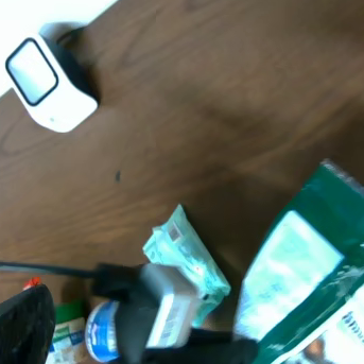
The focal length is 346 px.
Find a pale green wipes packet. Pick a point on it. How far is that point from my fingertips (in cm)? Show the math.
Where the fingertips would meet: pixel (219, 312), depth ~ 9.5 cm
Pale green wipes packet: pixel (187, 261), depth ~ 42.4 cm
Ahead = object depth - fingertip depth = 42.4 - 9.5 = 32.9 cm
Right of the fingertips ~ -4.1 cm
Down from the fingertips ~ 5.8 cm
Distance = sqrt(ahead**2 + right**2 + down**2) = sqrt(32.9**2 + (-4.1)**2 + 5.8**2) = 33.7 cm
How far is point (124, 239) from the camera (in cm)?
49.7
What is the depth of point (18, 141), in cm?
61.7
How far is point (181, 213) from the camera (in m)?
0.448
